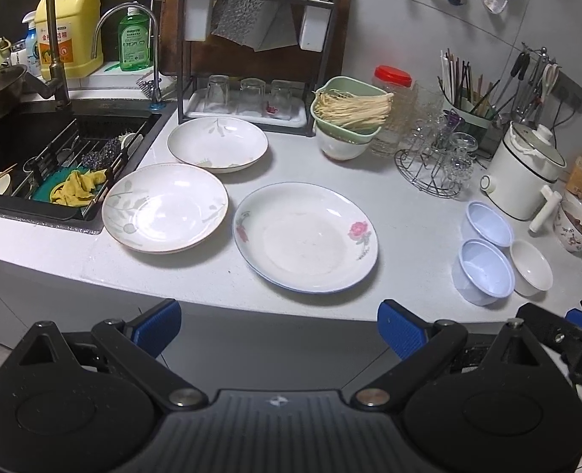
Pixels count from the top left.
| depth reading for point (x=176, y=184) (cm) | 47.2 |
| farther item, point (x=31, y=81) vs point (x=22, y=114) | point (x=22, y=114) |
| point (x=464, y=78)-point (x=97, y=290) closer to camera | point (x=97, y=290) |
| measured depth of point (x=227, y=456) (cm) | 4.4 |
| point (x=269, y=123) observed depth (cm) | 65.0 |
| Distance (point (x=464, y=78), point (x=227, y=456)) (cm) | 86.7 |
